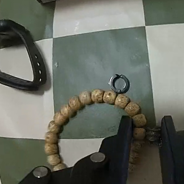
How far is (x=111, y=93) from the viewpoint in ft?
0.433

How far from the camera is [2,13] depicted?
0.170 m

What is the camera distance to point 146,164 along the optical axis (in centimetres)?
12.5

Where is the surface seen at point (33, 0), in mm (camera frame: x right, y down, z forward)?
(-61, -83, 160)

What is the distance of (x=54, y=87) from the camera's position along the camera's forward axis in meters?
0.147

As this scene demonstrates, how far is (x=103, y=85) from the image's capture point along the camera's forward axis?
0.136 m

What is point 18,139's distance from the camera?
0.153 metres

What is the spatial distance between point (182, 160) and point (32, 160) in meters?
0.122

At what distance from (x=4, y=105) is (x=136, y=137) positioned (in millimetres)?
116

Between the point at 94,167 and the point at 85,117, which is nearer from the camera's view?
the point at 94,167

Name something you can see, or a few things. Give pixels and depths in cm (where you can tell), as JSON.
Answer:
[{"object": "black wristband", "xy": [11, 56], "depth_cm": 16.1}, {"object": "wooden bead bracelet", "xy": [94, 98]}]

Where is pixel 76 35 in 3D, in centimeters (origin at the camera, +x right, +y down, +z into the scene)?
(-1.4, -4.4, 14.5)

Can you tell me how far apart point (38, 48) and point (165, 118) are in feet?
0.373

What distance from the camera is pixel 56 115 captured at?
0.142 meters

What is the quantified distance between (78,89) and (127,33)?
0.055m

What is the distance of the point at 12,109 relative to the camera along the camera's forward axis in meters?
0.156

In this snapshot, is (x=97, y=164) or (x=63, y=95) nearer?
(x=97, y=164)

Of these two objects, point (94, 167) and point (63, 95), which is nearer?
point (94, 167)
